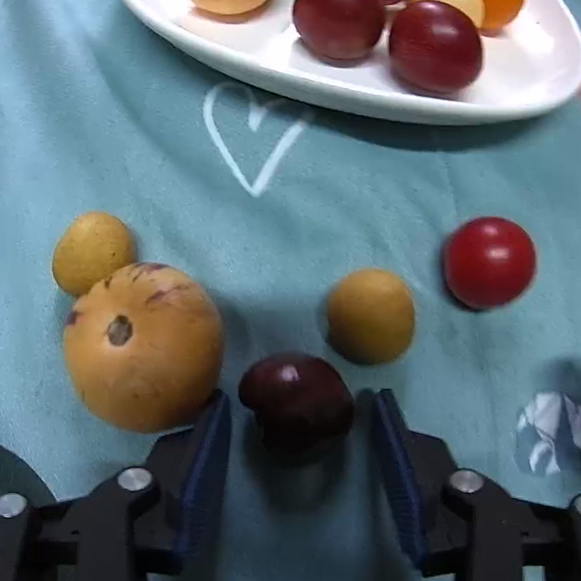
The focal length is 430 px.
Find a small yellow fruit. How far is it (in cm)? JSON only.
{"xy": [370, 308], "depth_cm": 11.8}
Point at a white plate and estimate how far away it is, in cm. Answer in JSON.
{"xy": [536, 63], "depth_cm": 17.9}
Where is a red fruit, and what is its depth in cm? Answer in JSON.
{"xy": [490, 254], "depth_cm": 12.4}
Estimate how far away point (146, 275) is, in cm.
10.8
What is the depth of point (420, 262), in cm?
14.2
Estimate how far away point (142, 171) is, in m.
0.14
